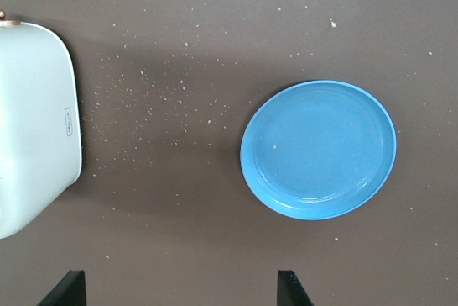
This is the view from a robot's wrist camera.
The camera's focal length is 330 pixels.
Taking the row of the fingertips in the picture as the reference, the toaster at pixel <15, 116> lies above it.
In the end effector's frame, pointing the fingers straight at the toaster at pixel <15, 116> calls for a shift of 17.4 centimeters left and 8.5 centimeters up.
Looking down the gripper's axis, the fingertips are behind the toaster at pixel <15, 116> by 16.1 centimeters.
